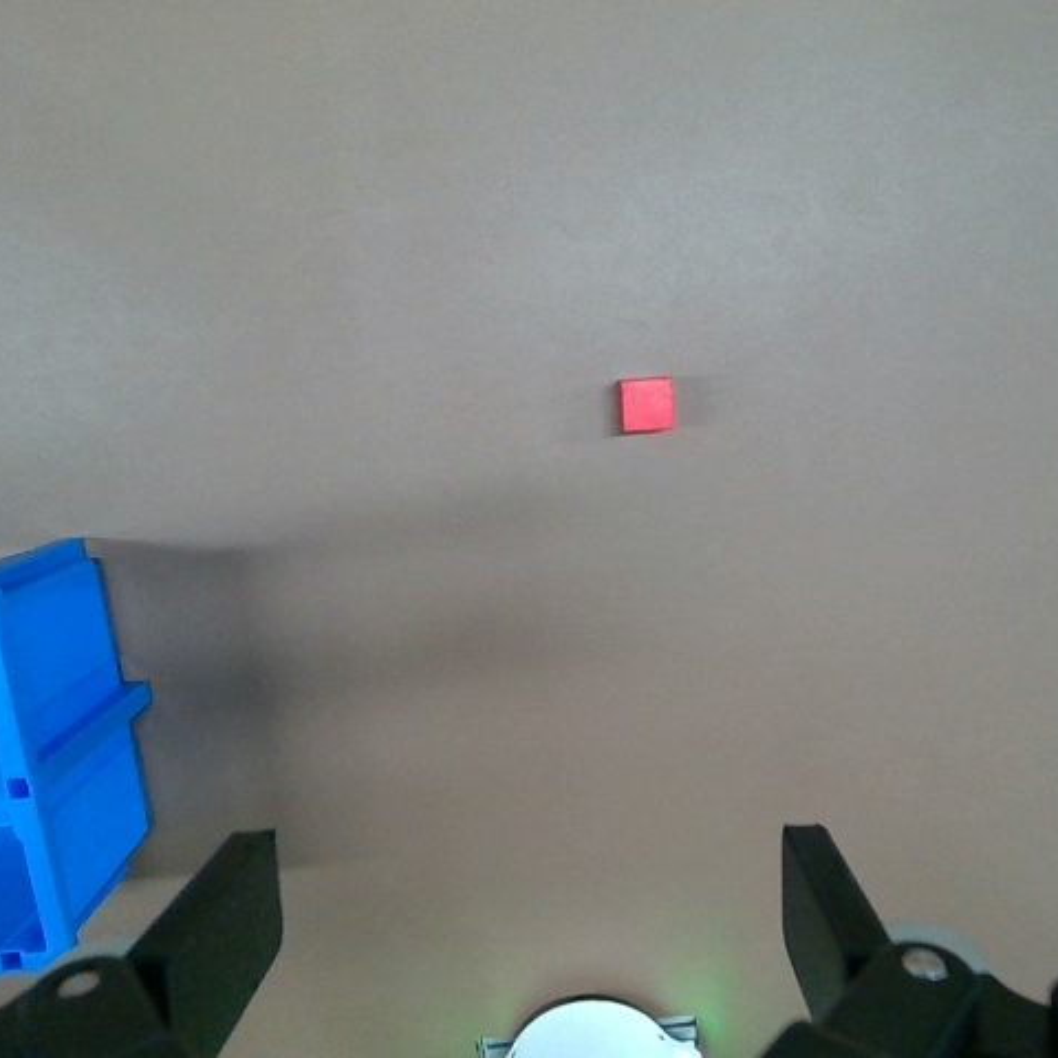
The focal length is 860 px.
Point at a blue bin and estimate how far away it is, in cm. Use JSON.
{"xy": [14, 805], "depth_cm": 50.3}
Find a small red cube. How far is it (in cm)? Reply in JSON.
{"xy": [644, 397], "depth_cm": 58.1}
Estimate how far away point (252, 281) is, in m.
0.591
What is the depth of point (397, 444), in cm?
61.6
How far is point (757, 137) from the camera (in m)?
0.578
